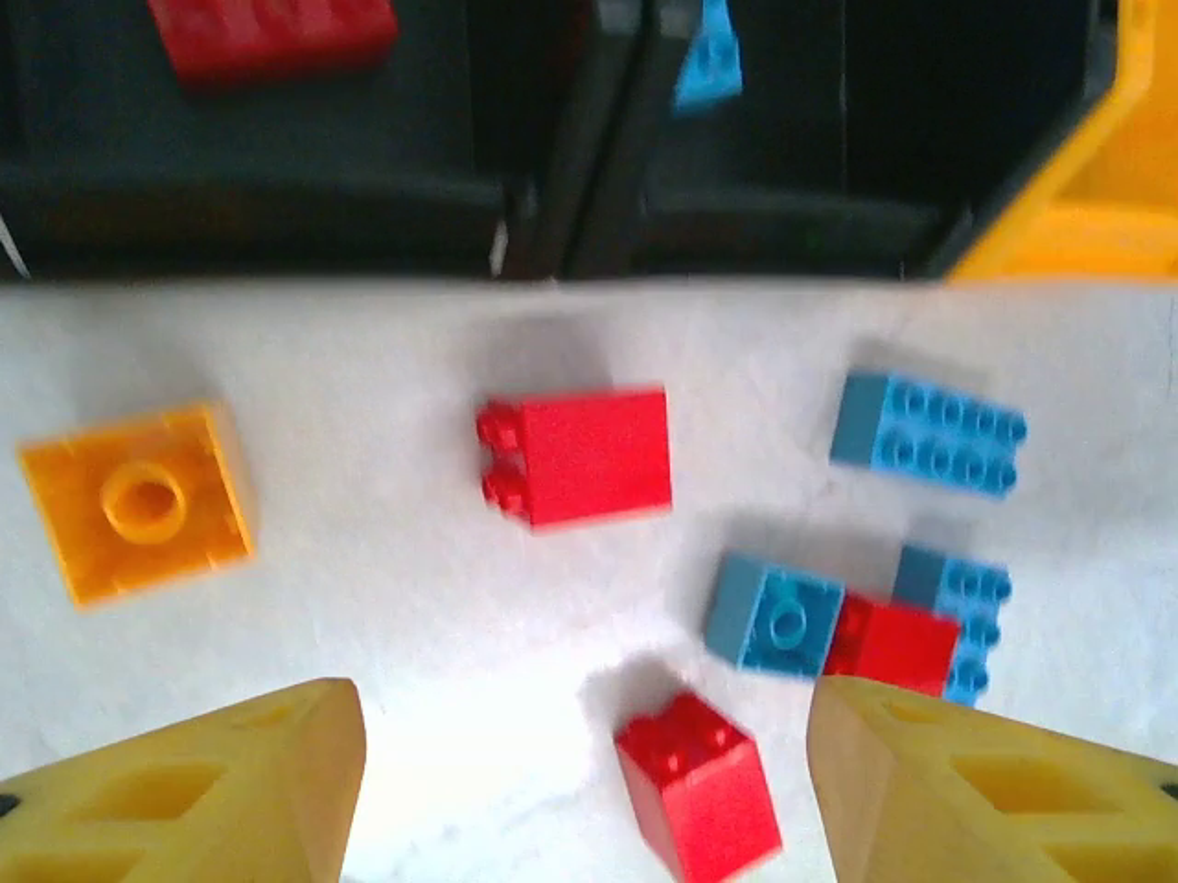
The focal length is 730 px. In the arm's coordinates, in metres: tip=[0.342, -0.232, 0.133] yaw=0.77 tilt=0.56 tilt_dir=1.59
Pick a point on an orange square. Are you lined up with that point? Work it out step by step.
Orange square: pixel (138, 501)
Where the gripper would land: (418, 556)
Gap right in the image ≈ -0.059 m
Gap up in the image ≈ 0.022 m
Image right, in the arm's axes = (cos(yaw), sin(yaw)) = (cos(0.77), sin(0.77)) = (0.718, 0.696)
Image up, in the arm's axes = (-sin(yaw), cos(yaw)) = (-0.696, 0.718)
Move = gap right · image right + gap up · image up = -0.059 · (0.718, 0.696) + 0.022 · (-0.696, 0.718) = (-0.058, -0.025) m
Target = tip + move = (0.342, -0.232) + (-0.058, -0.025) = (0.284, -0.257) m
Length of the move = √((-0.058)² + (-0.025)²) = 0.063 m
Lined up (within 0.02 m)? 0.063 ≥ 0.02, so no
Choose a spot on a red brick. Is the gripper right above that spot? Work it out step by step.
Red brick: pixel (700, 782)
Where the gripper would land: (418, 556)
Gap right in the image ≈ 0.070 m
Gap up in the image ≈ -0.063 m
Image right, in the arm's axes = (cos(yaw), sin(yaw)) = (cos(0.77), sin(0.77)) = (0.718, 0.696)
Image up, in the arm's axes = (-sin(yaw), cos(yaw)) = (-0.696, 0.718)
Move = gap right · image right + gap up · image up = 0.070 · (0.718, 0.696) + (-0.063) · (-0.696, 0.718) = (0.094, 0.003) m
Target = tip + move = (0.342, -0.232) + (0.094, 0.003) = (0.436, -0.229) m
Length of the move = √(0.094² + 0.003²) = 0.094 m
Lined up (within 0.02 m)? 0.094 ≥ 0.02, so no
